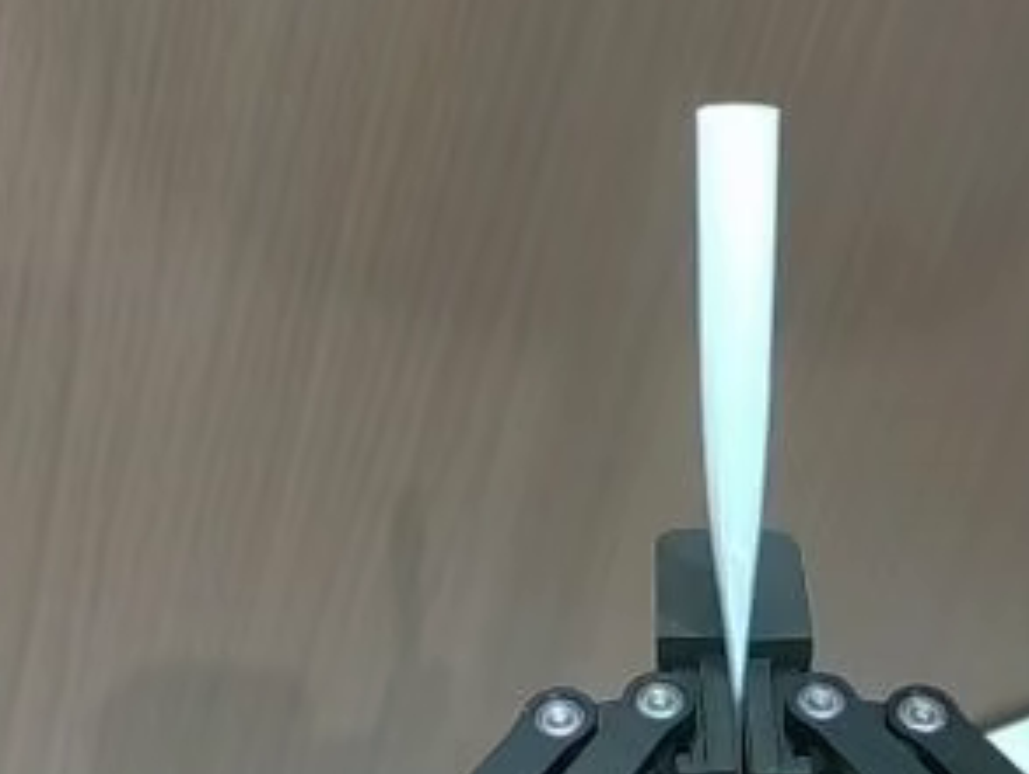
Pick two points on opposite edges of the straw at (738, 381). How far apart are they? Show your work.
True size ≈ 7.3 cm
Endpoints: (738, 103), (738, 737)
Size in the image = 737 − 103 = 634 px
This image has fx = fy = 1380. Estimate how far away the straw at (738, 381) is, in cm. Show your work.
Distance = focal length × true size / size in the image = 1380 × 7.3 / 634 = 15.9 cm
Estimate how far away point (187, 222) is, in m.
0.287
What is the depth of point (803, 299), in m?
0.433
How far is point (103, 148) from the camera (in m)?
0.269
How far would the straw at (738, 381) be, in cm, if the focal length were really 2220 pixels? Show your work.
Distance = focal length × true size / size in the image = 2220 × 7.3 / 634 = 25.6 cm
